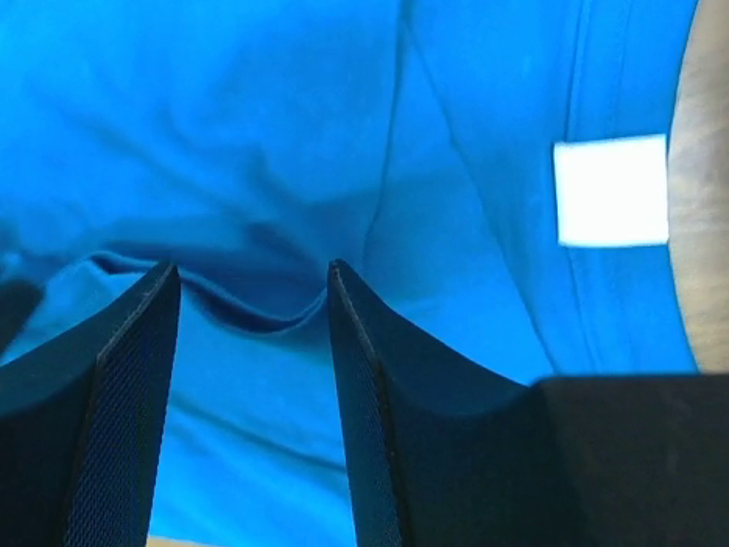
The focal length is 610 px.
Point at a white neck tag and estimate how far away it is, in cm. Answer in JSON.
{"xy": [611, 186], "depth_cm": 14.8}
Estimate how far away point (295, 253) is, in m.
0.176
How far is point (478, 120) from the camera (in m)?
0.154
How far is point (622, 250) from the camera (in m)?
0.152
